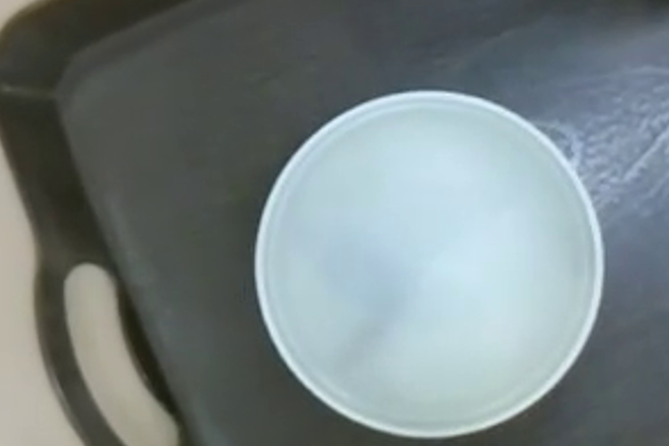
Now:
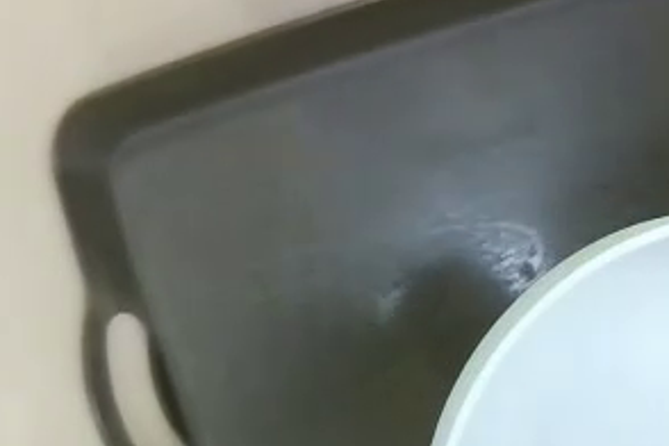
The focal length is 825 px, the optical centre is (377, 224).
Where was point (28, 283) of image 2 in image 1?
out of view
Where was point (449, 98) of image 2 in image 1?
out of view
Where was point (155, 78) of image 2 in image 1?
out of view
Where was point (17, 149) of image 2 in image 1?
out of view
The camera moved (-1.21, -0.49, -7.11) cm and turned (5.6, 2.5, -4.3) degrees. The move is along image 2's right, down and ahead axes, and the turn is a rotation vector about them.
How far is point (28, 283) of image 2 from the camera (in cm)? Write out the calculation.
Match in image 1: out of view, so can't triangulate
Depth ≈ 37.3 cm
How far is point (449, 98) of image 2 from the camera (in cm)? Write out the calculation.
Match in image 1: out of view, so can't triangulate
Depth ≈ 40.3 cm
